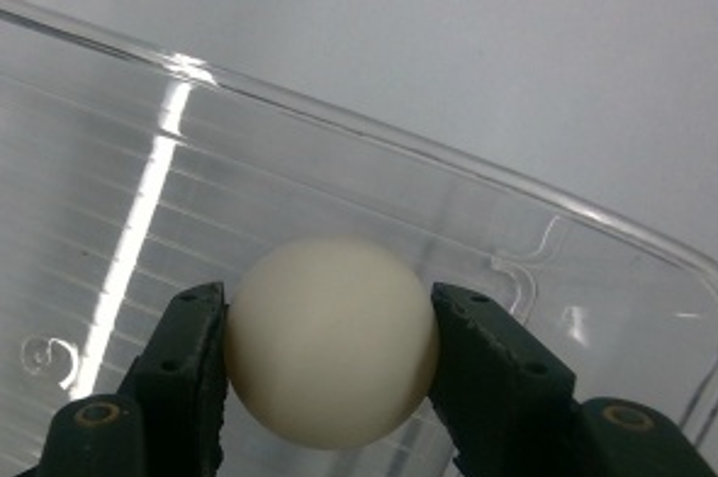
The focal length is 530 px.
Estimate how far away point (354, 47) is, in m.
0.15
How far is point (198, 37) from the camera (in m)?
0.16
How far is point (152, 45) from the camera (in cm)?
15.8
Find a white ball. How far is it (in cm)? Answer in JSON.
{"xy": [329, 332], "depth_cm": 7.7}
